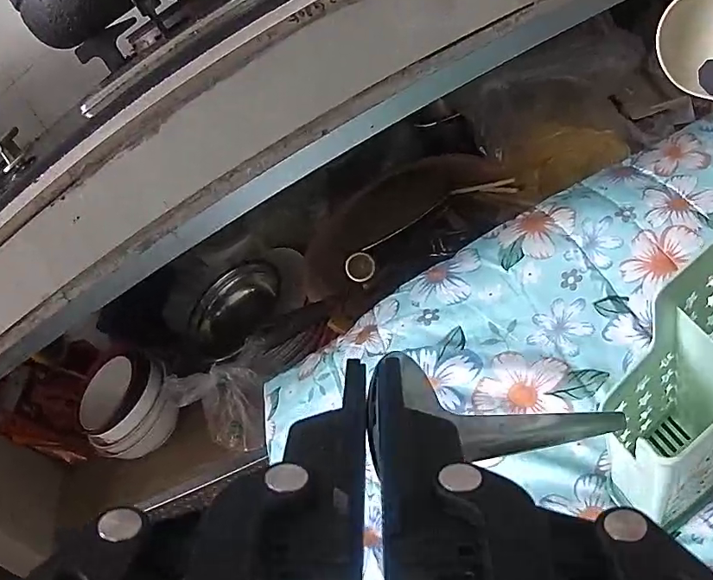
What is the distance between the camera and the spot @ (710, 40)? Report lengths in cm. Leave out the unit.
19.5
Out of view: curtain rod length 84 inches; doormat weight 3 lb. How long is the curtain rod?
84 inches
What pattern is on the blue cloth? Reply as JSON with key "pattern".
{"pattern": "floral"}
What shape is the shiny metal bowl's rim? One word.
Round
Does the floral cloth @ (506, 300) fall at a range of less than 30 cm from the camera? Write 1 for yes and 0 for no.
0
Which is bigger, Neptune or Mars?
Neptune is much bigger than Mars.
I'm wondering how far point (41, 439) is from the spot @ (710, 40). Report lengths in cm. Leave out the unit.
94.1
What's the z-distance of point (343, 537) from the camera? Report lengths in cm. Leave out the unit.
7.3
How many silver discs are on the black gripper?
Four silver discs
